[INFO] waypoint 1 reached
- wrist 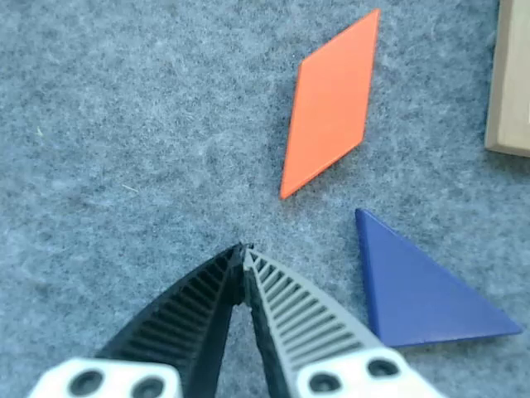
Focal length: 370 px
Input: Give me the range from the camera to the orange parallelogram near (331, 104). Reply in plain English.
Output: 0.126 m.
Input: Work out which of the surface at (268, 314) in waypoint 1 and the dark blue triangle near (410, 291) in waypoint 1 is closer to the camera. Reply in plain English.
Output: Should be the surface at (268, 314) in waypoint 1.
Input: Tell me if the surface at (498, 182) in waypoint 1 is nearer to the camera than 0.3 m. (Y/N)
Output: Y
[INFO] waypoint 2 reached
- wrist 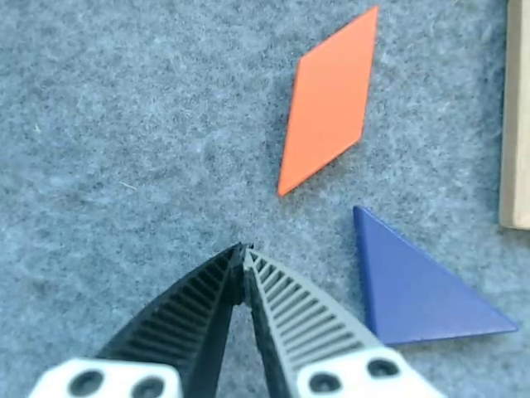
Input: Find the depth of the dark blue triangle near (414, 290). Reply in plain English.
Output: I'd say 0.121 m.
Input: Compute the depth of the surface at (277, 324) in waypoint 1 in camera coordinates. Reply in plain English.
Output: About 0.088 m from the camera.
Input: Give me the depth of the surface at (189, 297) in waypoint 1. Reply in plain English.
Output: Around 0.099 m.
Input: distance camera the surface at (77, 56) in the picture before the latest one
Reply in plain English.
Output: 0.138 m from the camera.
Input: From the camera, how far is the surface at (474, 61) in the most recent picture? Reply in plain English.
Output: Somewhere near 0.135 m.
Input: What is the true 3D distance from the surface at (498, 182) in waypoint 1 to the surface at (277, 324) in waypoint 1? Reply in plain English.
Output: Roughly 0.097 m in a straight line.
